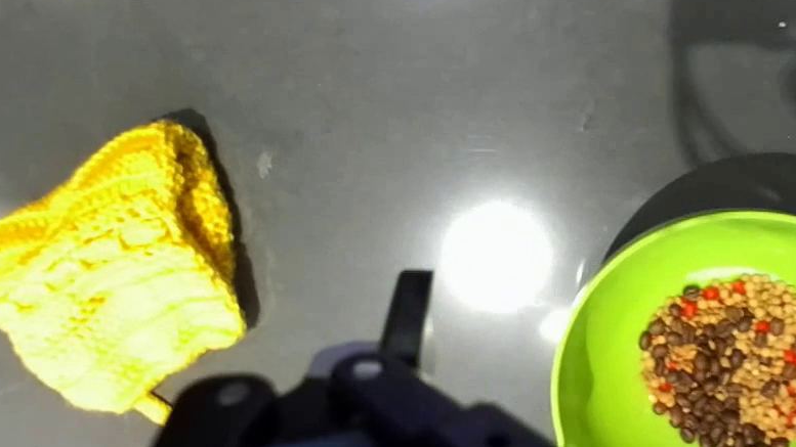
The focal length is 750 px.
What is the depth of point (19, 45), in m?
0.498
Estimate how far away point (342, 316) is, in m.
0.490
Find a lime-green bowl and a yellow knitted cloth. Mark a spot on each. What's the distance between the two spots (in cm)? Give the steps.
Lime-green bowl: pixel (594, 388), depth ~ 42.9 cm
Yellow knitted cloth: pixel (111, 273), depth ~ 46.4 cm
Gap across the image ~ 30.1 cm
Depth gap = 46.4 - 42.9 = 3.5 cm
Total distance = sqrt(gap across the image**2 + depth gap**2) = sqrt(30.1**2 + 3.5**2) = 30.3 cm
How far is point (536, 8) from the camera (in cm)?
44.1
